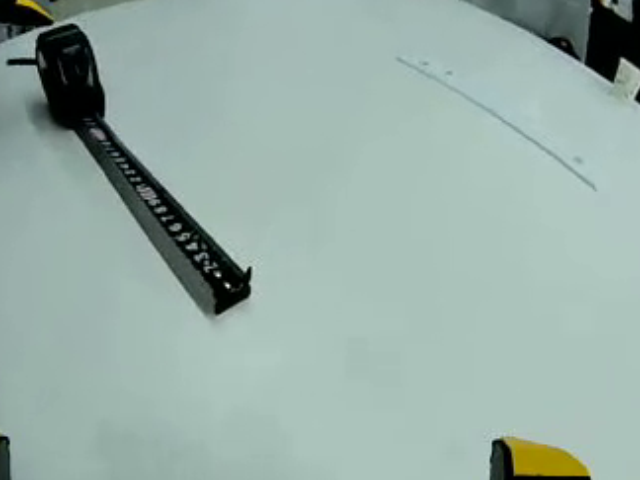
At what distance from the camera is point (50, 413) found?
16.1 centimetres

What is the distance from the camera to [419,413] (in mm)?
195

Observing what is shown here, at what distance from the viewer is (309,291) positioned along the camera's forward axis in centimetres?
23.5

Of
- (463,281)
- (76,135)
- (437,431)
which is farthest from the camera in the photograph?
(76,135)

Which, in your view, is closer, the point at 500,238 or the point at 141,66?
the point at 500,238

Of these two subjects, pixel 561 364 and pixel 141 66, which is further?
pixel 141 66

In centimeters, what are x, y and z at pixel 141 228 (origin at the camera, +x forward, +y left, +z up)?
(24.6, 11.2, 0.7)

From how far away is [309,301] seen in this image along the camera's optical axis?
0.23 metres

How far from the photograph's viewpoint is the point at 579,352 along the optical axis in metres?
0.23

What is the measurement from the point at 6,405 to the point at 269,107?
1.001 feet

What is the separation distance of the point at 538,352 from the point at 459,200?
0.421 ft

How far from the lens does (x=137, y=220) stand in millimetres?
249

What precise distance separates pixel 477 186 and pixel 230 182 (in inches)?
7.60

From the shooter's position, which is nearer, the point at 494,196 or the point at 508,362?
the point at 508,362

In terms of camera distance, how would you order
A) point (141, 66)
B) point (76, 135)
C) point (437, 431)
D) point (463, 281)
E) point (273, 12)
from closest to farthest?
point (437, 431) < point (463, 281) < point (76, 135) < point (141, 66) < point (273, 12)

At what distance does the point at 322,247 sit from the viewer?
25.6cm

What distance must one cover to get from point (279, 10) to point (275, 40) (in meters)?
0.12

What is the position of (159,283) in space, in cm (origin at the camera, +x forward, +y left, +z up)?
(22.2, 9.0, -2.5)

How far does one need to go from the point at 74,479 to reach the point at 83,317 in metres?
0.09

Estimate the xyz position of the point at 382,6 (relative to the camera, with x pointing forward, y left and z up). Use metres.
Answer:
(0.615, -0.117, 0.384)

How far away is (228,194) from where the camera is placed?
275 mm

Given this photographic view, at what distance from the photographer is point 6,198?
245 millimetres

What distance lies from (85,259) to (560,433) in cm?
30.0
